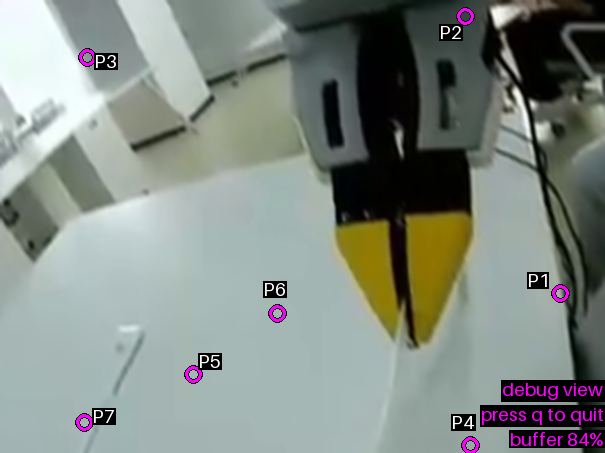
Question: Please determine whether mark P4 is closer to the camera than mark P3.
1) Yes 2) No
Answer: 1)

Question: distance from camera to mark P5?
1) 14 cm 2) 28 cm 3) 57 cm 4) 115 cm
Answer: 3)

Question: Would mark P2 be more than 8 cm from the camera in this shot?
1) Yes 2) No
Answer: 1)

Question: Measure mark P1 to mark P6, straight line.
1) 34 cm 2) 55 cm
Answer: 1)

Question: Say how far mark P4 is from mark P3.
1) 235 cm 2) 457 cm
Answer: 2)

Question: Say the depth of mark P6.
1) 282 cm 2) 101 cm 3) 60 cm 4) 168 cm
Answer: 3)

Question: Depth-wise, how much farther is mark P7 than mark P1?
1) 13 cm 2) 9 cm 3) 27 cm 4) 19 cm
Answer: 1)

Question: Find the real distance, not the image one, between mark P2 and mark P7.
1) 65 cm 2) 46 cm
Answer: 1)

